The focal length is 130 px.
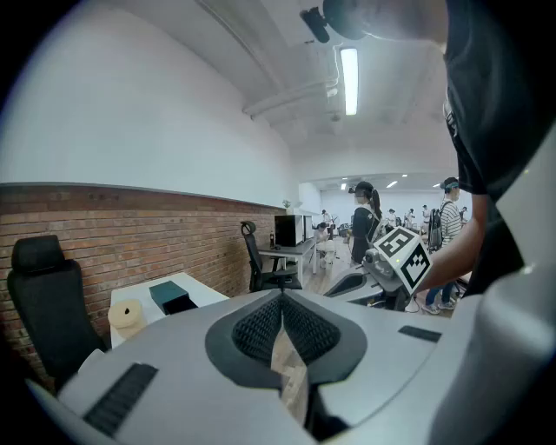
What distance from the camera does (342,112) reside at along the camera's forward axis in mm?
1720

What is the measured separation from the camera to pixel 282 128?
2543 millimetres

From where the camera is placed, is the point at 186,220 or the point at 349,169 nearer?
the point at 186,220

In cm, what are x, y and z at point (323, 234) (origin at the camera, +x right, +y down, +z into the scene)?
(110.2, 25.7, 319.0)

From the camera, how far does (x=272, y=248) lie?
1942 mm

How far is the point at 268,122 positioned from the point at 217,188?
6.482 feet

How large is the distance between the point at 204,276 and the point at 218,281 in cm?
21.0

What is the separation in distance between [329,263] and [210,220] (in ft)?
8.743

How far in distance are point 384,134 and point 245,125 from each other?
3.023 m

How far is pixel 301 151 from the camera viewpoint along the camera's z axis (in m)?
3.114

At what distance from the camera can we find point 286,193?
301.0cm

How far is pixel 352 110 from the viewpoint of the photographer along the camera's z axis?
155.8 centimetres

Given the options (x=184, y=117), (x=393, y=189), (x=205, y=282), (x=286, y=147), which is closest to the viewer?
(x=184, y=117)

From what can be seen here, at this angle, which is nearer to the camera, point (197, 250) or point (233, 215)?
point (197, 250)

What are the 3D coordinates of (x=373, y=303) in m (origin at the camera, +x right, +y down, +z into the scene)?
(0.148, 0.127, 0.164)

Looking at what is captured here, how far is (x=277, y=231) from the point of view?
2.094 m

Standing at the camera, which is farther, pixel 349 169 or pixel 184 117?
pixel 349 169

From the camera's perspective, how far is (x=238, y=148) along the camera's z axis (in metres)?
1.560

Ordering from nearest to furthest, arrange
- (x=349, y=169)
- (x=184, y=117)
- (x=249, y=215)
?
(x=184, y=117) → (x=249, y=215) → (x=349, y=169)

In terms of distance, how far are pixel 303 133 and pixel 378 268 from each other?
11.355 feet

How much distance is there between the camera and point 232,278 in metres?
1.608

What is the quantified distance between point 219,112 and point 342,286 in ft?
6.398

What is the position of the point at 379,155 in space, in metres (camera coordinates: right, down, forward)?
(2.219, -1.538, 2.318)
